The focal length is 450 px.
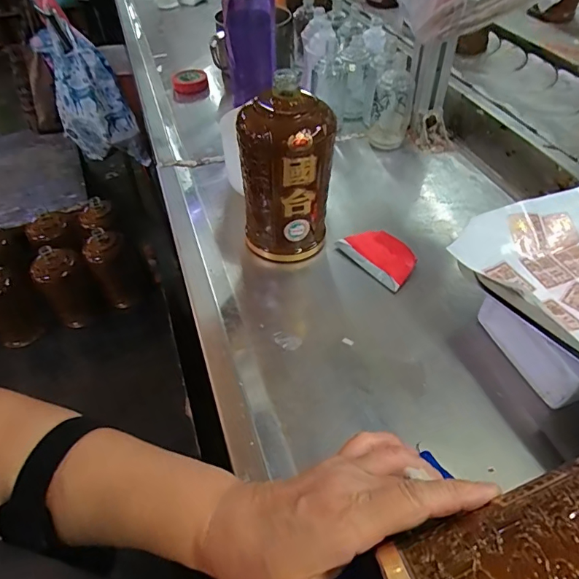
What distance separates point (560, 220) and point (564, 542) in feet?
1.09

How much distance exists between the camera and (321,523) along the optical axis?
22.2 centimetres

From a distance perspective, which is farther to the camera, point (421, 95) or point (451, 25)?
point (421, 95)

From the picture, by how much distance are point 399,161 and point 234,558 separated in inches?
23.02

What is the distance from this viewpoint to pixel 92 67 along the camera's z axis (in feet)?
3.05

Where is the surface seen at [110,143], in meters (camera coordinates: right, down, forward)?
(-0.408, -0.334, 1.019)

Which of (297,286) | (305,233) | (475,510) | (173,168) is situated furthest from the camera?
(173,168)

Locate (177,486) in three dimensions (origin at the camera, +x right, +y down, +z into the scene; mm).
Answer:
(-66, 117, 265)

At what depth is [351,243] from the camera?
50.6 cm

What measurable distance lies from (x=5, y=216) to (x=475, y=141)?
1.29 meters

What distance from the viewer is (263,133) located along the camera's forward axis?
398 millimetres

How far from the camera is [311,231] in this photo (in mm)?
491

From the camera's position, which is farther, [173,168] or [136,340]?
[136,340]

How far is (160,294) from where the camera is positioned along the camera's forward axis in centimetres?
95.7

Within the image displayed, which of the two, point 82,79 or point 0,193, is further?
point 0,193

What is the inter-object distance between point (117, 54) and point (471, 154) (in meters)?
1.66

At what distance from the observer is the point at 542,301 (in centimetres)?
36.8

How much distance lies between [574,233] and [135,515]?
17.20 inches

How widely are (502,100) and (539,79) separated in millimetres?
111

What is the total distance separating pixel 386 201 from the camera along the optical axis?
685 millimetres

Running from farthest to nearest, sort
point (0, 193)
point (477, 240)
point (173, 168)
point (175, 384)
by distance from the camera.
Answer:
point (0, 193) > point (175, 384) > point (173, 168) > point (477, 240)

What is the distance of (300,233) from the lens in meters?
0.47

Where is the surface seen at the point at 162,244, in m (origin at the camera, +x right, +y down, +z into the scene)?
(-0.402, -0.142, 1.418)
